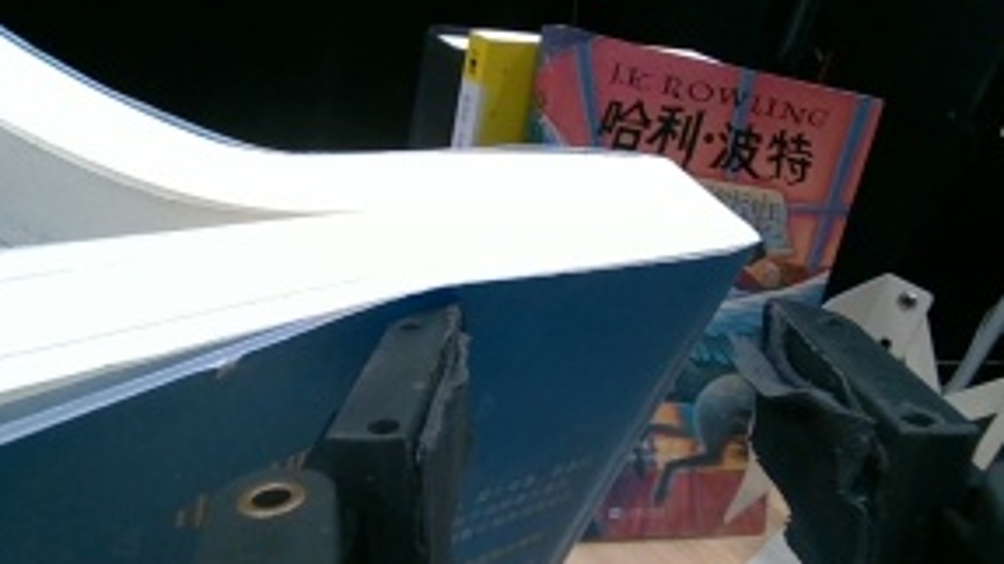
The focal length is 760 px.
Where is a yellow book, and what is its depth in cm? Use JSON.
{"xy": [502, 61], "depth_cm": 33.1}
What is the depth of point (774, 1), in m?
1.596
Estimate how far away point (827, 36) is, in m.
1.733
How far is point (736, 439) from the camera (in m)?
0.411
